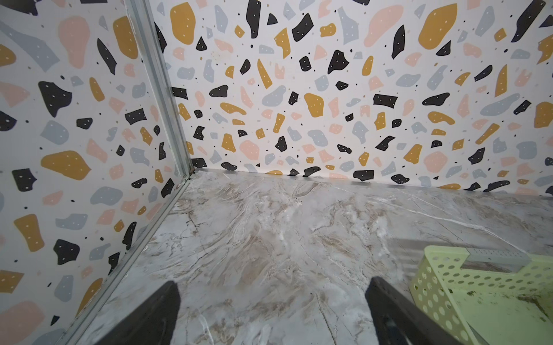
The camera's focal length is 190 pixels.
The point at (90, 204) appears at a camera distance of 33.4 cm.
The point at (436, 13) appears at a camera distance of 35.5 cm.
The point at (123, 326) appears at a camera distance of 6.6 cm.
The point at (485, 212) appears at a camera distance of 45.0 cm.
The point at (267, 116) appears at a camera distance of 49.1 cm.
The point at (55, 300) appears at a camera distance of 29.1 cm.
